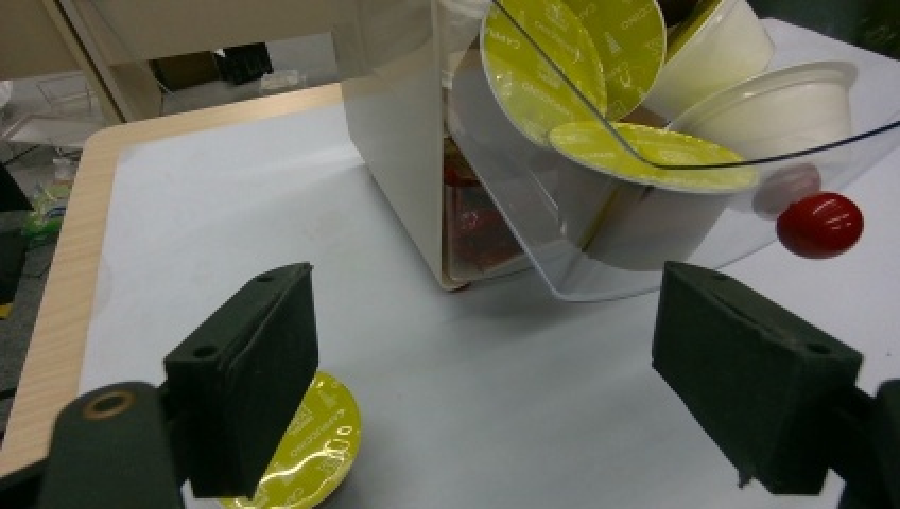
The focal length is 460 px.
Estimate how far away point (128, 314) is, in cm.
24.2
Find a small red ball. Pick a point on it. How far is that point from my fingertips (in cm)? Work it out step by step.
Where the fingertips would meet: at (491, 281), depth ≈ 11.2 cm
Small red ball: at (820, 223), depth ≈ 11.3 cm
Ahead = object depth - fingertip depth = 11.3 - 11.2 = 0.1 cm
Right of the fingertips ≈ 8.2 cm
Down from the fingertips ≈ -1.4 cm
Straight-line distance = sqrt(ahead^2 + right^2 + down^2) = sqrt(0.1^2 + 8.2^2 + (-1.4)^2) = 8.3 cm
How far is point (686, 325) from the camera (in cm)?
8.8
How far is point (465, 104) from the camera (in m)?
0.156
